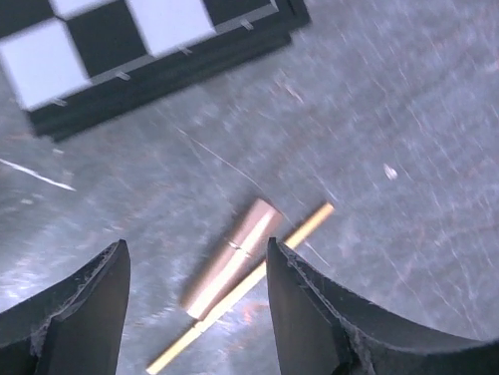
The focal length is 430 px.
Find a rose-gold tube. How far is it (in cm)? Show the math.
Location: (255, 228)
Opposite edges: (189, 314), (271, 207)
Size in the image = √((271 - 189)² + (314 - 207)²) = 135 px
Real size ≈ 7.9 cm
Distance from the camera = focal length × real size / size in the image = 430 × 7.9 / 135 = 25.2 cm
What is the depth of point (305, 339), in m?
0.096
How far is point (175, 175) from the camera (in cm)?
26.5
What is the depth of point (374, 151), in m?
0.275
